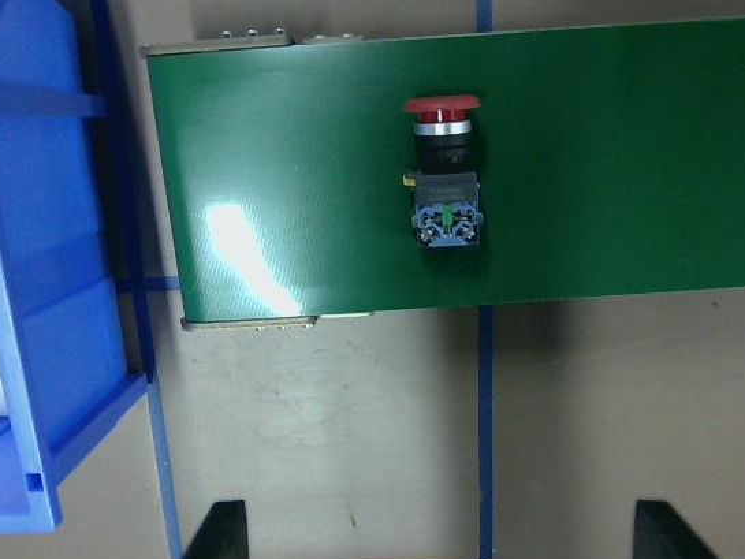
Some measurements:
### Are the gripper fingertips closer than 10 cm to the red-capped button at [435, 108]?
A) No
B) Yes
A

